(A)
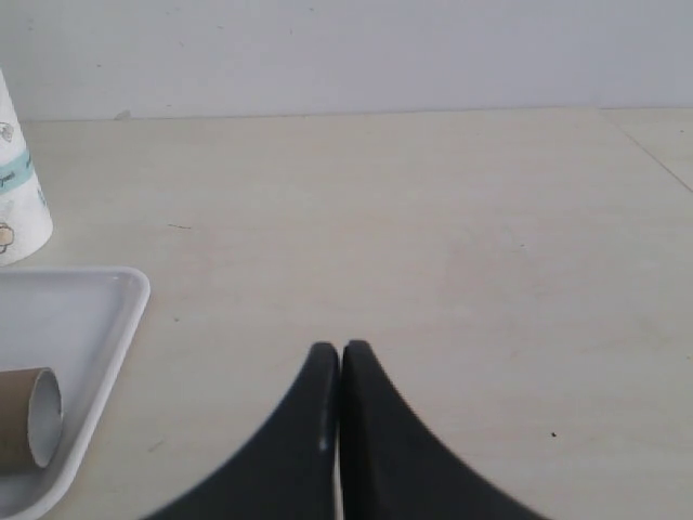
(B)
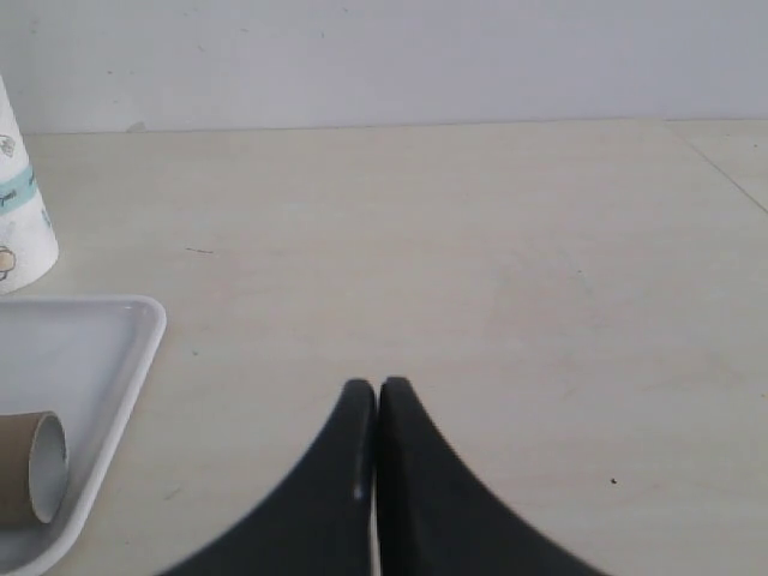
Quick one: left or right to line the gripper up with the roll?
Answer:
left
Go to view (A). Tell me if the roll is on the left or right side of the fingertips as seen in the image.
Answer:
left
